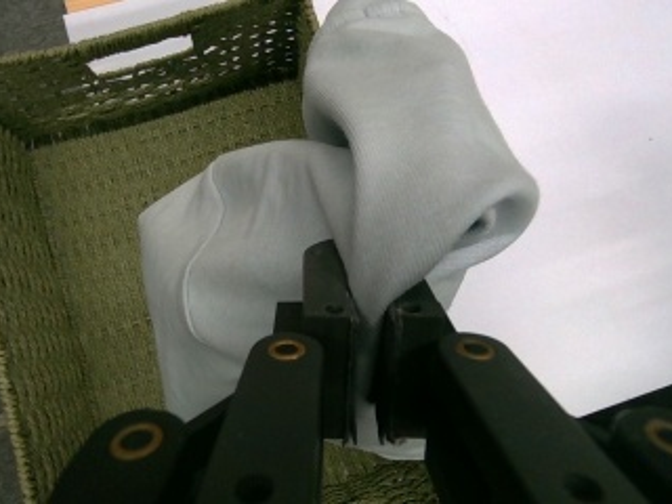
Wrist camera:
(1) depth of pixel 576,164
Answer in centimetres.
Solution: Roughly 45.6 cm
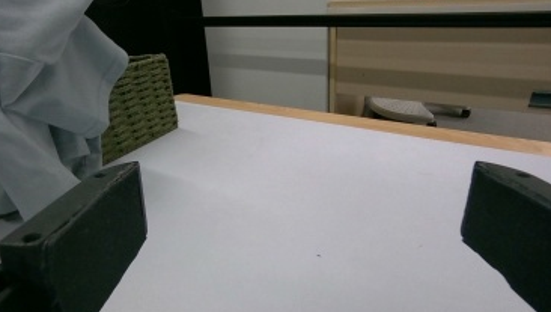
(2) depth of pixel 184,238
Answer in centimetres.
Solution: Roughly 29.8 cm
